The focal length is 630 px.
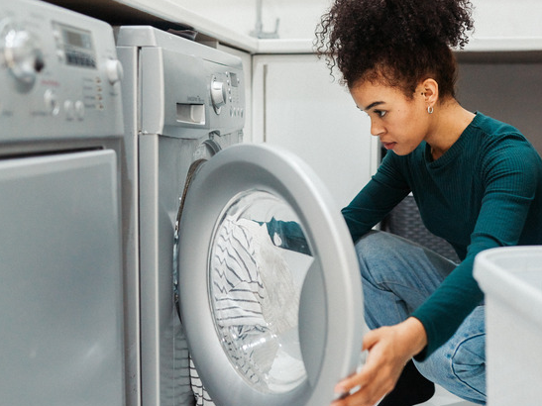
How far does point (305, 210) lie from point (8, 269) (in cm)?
36

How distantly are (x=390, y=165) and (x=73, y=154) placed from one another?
821 mm

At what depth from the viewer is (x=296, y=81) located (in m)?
2.03

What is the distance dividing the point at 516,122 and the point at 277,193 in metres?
2.07

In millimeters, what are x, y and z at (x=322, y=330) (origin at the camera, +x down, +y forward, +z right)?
(176, 862, 71)

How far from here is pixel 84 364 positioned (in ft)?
2.74

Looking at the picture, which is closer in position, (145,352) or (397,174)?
(145,352)

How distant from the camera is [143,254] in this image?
1011mm

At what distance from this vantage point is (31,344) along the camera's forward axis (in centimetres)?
72

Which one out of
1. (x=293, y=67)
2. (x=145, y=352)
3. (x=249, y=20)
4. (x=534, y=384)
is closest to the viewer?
(x=534, y=384)

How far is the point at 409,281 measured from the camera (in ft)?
4.43

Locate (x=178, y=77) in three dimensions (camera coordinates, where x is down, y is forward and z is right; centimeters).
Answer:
(-21, 104, -15)

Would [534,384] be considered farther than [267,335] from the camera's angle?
No

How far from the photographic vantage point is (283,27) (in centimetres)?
277

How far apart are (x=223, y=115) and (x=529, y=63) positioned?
1841mm

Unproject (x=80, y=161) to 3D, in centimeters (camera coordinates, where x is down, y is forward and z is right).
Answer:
(-5, 81, -24)

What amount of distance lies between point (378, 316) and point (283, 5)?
178cm

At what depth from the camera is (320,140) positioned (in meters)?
2.05

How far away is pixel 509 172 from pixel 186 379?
0.69m

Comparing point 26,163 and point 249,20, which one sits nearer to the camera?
point 26,163

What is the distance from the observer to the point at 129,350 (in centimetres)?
103

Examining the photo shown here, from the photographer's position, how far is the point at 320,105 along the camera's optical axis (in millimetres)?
2031

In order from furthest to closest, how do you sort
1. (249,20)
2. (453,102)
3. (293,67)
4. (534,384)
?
(249,20) → (293,67) → (453,102) → (534,384)
